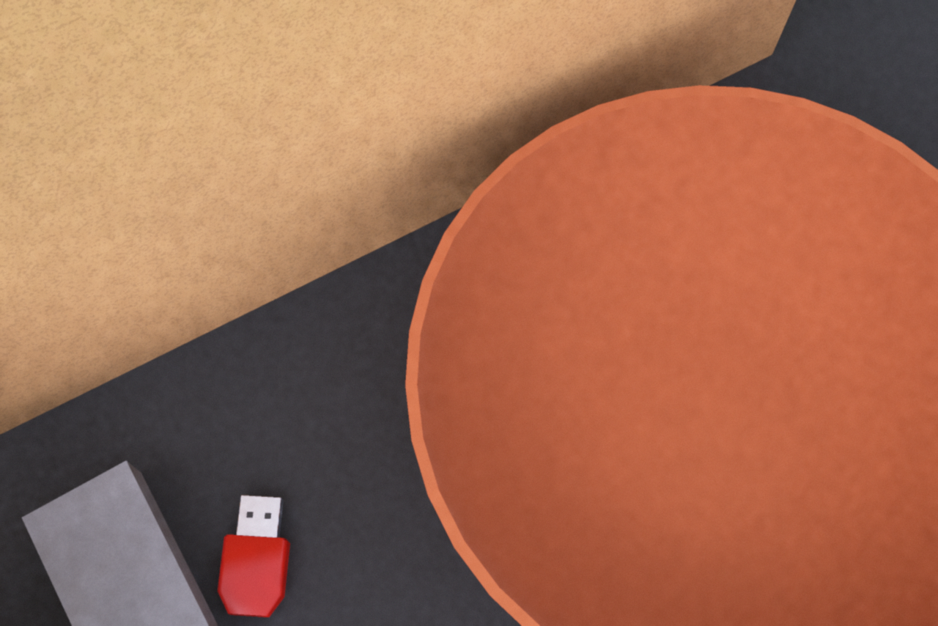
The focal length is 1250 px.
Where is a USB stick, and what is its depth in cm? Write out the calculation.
Position in the image: (254, 559)
Edges: (248, 615), (261, 496)
Size in pixels = √((261 − 248)² + (615 − 496)²) = 120 px
Actual size ≈ 3.4 cm
Distance from the camera = focal length × actual size ÷ size in pixels = 1250 × 3.4 ÷ 120 = 35.4 cm
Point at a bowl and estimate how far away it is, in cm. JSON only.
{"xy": [689, 369], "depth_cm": 37.9}
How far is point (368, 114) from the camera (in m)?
0.316
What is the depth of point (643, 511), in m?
0.365
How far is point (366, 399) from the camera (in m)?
0.381
